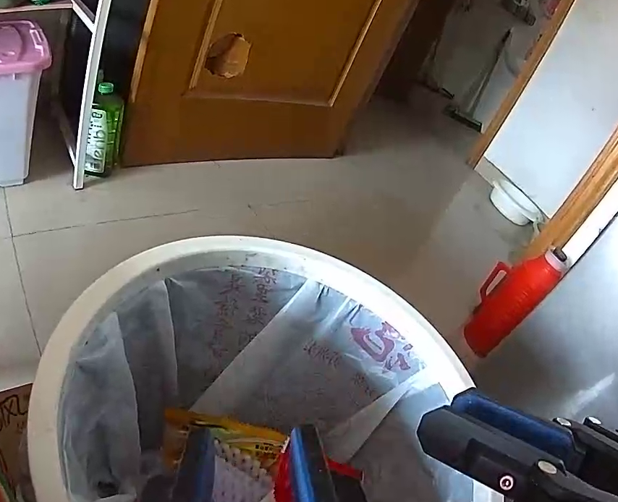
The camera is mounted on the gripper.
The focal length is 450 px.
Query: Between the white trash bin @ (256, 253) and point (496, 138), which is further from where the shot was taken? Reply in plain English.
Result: Point (496, 138) is deeper.
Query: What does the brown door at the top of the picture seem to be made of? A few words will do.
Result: Wood, with a hole in it
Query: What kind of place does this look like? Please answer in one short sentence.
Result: It looks like the inside of a home with a pale tiled floor.
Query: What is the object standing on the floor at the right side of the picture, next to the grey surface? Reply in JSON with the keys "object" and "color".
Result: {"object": "thermos flask", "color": "red"}
